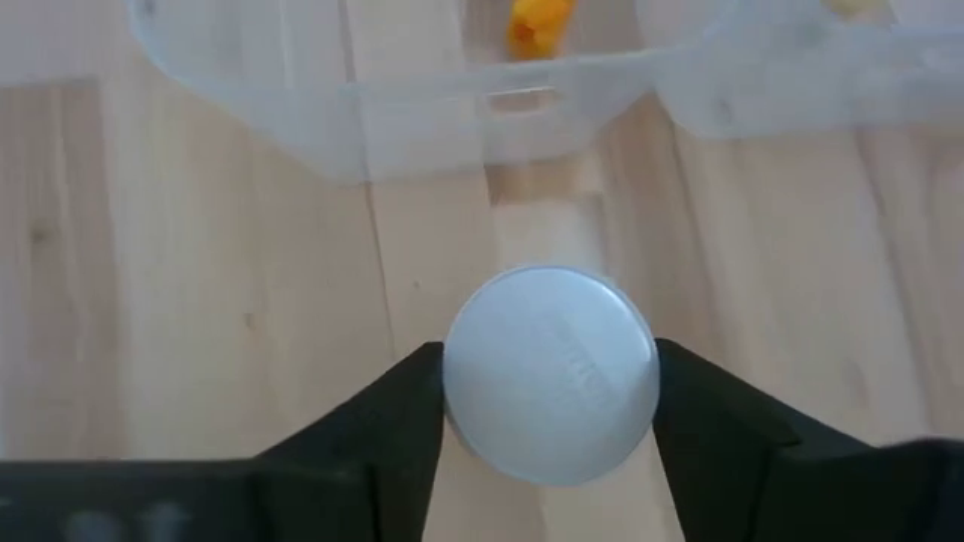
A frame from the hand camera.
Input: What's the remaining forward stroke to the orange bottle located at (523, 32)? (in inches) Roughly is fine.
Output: 4 inches
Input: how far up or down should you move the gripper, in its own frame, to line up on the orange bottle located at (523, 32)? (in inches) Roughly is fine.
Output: 3 inches up
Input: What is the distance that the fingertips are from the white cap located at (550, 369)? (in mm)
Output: 13 millimetres
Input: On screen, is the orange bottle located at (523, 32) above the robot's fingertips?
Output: yes
